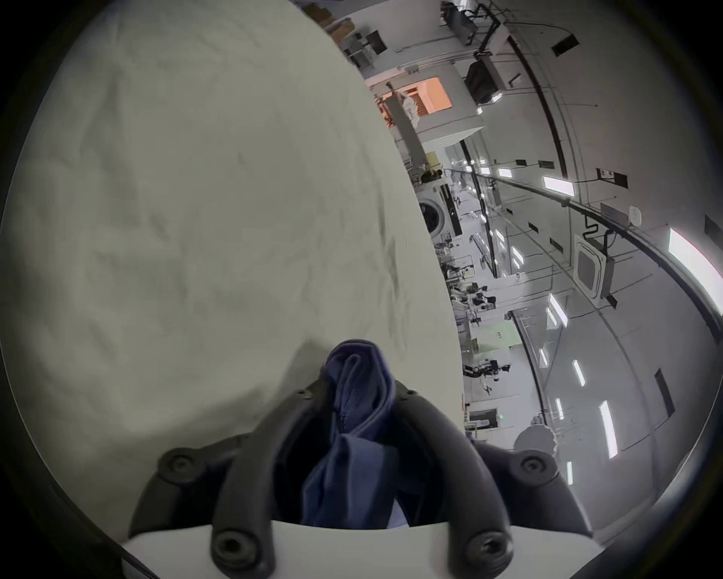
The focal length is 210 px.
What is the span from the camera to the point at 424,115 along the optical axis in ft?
15.930

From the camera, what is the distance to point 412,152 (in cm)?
175.1

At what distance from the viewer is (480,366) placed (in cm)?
415.7

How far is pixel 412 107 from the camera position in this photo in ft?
5.111

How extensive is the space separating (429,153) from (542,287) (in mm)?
6280

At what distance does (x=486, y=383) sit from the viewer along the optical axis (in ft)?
13.384

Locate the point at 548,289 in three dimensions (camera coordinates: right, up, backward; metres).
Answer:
(6.825, 0.006, -5.864)

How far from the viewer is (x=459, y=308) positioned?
17.040ft

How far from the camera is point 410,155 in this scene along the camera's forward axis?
1786mm

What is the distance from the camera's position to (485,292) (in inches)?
226.95

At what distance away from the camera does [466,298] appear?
5.263 metres

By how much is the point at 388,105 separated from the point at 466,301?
4825mm

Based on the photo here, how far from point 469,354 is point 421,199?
4625 mm

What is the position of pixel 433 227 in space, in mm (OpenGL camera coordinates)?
(763, 673, -2147)

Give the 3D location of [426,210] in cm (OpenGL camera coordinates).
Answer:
(66.7, 83.1, -206.5)
